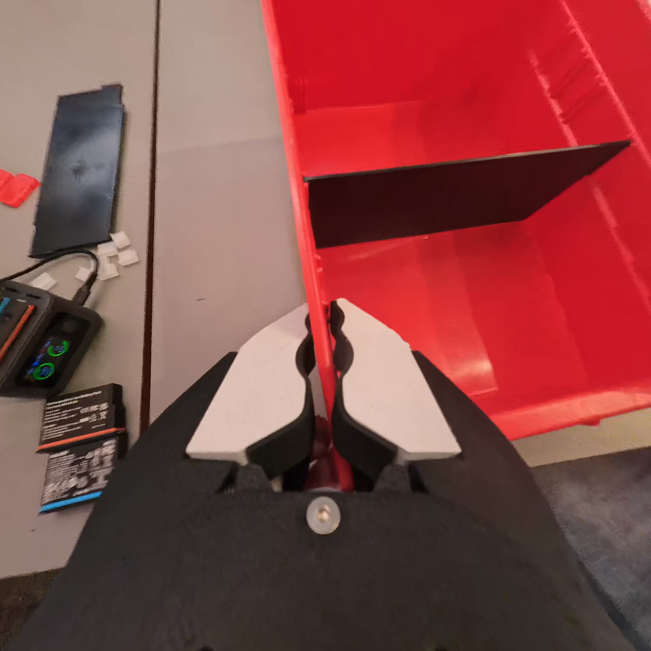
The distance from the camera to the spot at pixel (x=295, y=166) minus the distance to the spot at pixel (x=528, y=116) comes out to -9.9 cm.
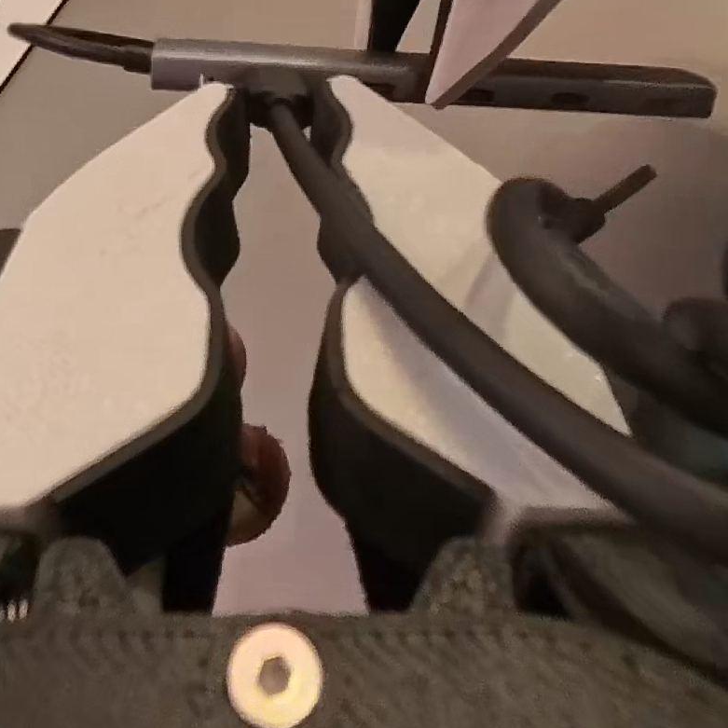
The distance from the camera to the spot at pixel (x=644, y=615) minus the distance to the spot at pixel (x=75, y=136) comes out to -27.7 cm.
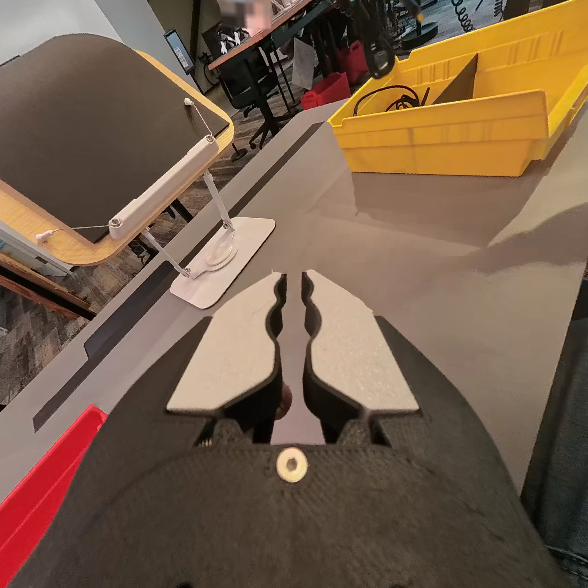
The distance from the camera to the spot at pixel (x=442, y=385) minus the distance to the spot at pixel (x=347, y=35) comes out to -282.7 cm.
